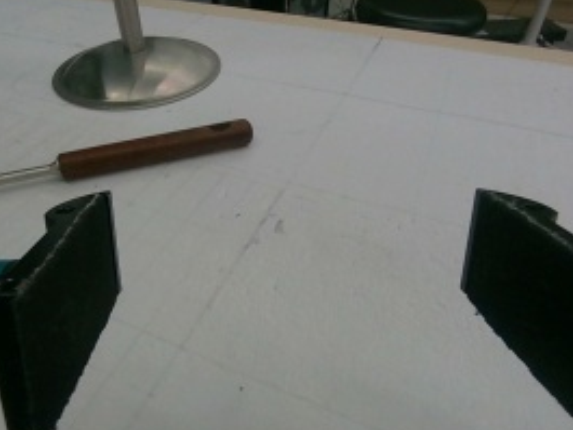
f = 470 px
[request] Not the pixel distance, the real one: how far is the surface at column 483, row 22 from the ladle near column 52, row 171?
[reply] Approx. 114.0 centimeters.
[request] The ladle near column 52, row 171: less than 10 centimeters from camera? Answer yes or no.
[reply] No.
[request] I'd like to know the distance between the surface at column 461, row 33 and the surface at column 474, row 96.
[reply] Approx. 86.0 centimeters.
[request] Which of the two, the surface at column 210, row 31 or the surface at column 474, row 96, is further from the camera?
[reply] The surface at column 210, row 31.
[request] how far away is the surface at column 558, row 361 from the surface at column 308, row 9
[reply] Approx. 192.9 centimeters.
